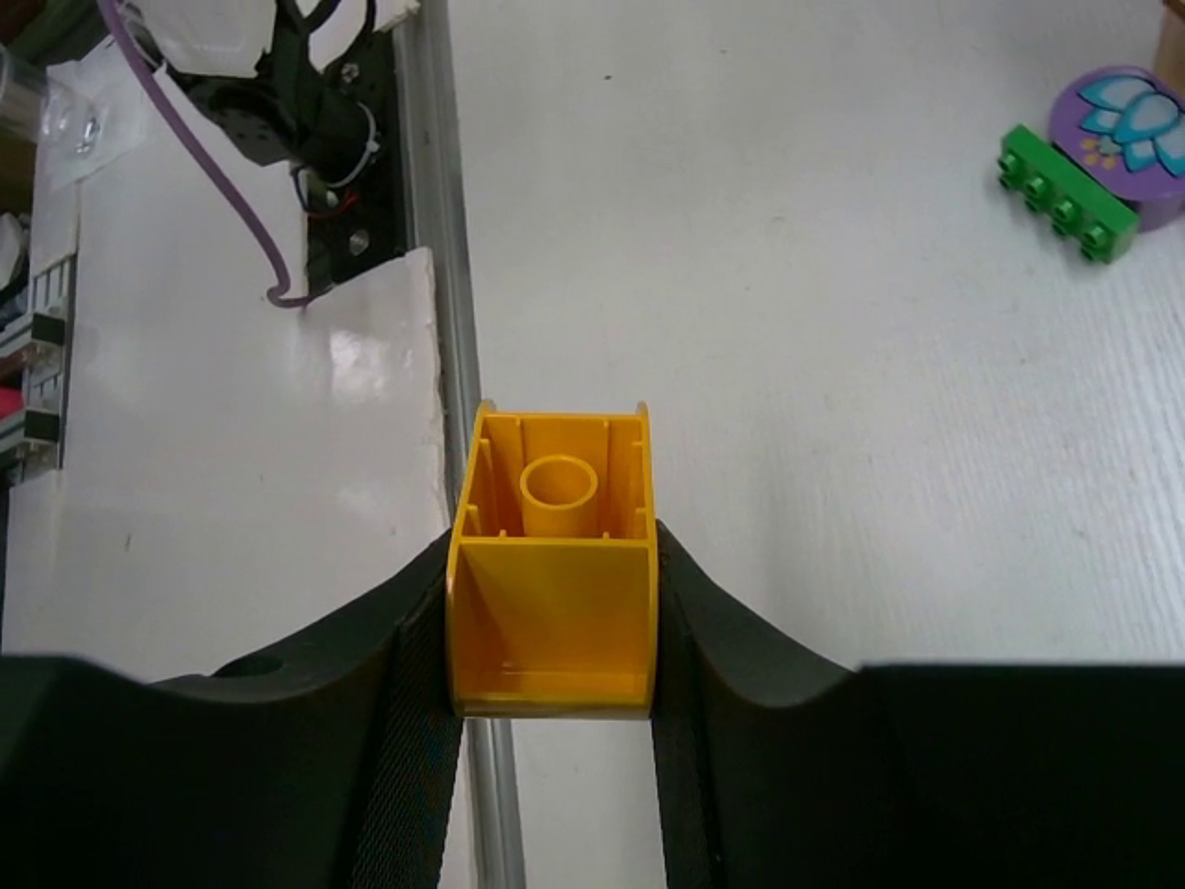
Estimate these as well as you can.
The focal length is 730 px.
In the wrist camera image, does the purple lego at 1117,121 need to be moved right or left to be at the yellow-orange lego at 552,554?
Left
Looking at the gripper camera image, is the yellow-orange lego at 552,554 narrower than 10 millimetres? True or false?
False
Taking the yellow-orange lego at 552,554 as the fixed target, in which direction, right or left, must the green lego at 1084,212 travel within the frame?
Left
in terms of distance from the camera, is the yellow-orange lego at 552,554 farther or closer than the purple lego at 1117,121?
Closer
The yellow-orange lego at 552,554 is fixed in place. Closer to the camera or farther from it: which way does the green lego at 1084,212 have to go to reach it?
Closer
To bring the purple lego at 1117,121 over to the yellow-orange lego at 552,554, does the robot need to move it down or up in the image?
Down
